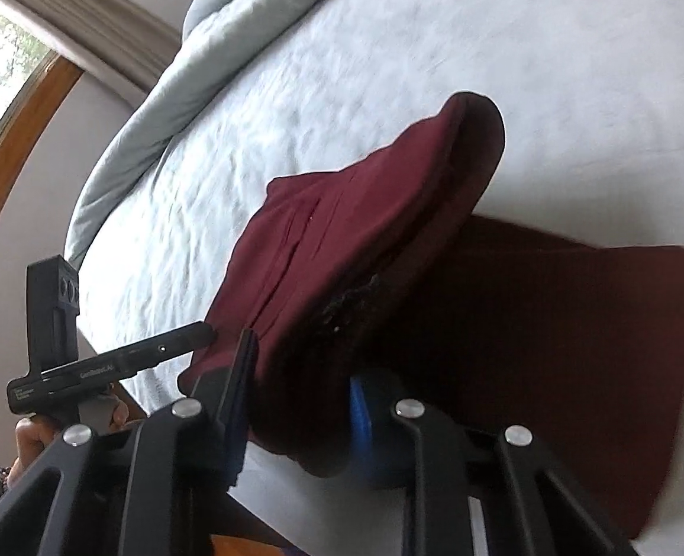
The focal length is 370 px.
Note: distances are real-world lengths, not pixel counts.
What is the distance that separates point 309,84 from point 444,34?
0.225m

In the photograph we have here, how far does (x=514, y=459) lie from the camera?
65 millimetres

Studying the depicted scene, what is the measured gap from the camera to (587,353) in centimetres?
16.2

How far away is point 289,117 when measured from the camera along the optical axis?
493mm

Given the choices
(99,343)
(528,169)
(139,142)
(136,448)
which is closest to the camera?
(136,448)

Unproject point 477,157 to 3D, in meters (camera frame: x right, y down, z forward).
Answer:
(0.051, -0.043, 0.123)

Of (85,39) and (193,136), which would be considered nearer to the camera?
(193,136)

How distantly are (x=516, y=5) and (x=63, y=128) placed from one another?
1449mm

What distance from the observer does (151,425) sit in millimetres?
69

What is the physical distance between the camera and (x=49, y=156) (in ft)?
3.168

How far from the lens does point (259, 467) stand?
0.923 ft

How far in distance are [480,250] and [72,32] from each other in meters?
1.494

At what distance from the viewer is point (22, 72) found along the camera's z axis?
33.60 inches

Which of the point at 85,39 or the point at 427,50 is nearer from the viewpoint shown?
the point at 427,50

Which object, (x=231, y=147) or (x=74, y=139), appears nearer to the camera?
(x=231, y=147)

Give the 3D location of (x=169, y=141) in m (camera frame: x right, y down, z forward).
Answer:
(-0.385, -0.308, 0.711)

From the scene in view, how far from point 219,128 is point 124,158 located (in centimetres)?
25.7

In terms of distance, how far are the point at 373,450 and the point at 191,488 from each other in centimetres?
4.1

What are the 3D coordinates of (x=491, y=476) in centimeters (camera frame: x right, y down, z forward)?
(3.5, 4.5, 6.8)

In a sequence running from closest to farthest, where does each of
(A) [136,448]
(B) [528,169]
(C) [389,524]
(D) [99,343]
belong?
(A) [136,448] < (C) [389,524] < (B) [528,169] < (D) [99,343]

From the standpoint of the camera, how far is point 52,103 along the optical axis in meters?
0.924

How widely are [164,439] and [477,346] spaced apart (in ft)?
0.588

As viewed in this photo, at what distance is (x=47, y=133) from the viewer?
0.937 metres
